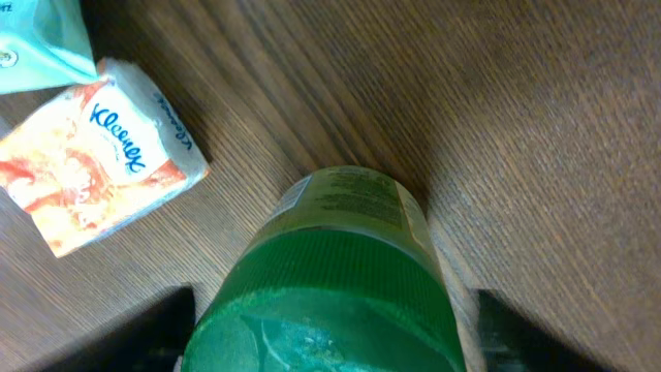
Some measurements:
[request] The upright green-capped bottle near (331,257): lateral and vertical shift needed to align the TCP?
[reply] Right: 0.0in; up: 1.0in.
